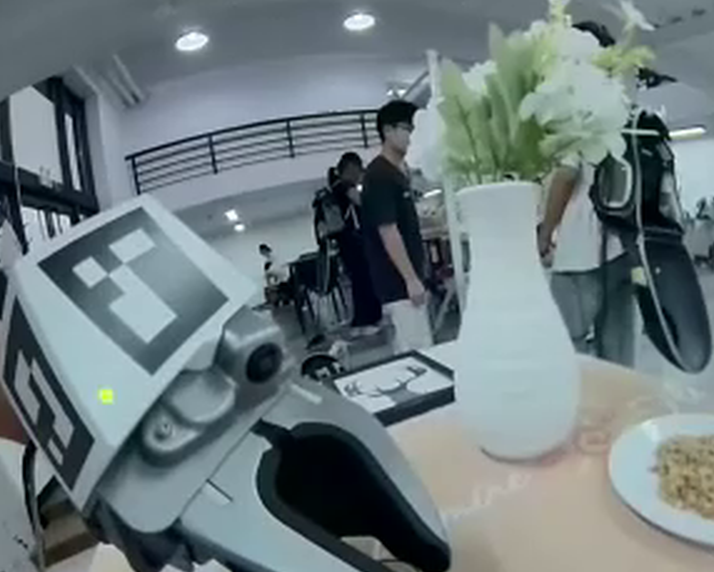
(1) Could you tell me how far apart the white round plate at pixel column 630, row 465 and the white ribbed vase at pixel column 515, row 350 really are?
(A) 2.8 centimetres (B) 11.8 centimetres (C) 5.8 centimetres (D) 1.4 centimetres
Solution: B
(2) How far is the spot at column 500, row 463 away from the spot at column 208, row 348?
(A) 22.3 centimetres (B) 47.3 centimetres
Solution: A
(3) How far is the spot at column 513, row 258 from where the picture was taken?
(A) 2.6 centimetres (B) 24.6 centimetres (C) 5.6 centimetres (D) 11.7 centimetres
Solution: B
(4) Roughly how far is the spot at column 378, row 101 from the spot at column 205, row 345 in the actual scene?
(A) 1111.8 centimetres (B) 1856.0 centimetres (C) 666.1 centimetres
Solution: C
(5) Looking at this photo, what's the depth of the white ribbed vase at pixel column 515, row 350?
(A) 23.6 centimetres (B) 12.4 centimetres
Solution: A
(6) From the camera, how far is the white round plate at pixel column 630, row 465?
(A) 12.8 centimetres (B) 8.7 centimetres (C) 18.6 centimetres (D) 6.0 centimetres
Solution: C
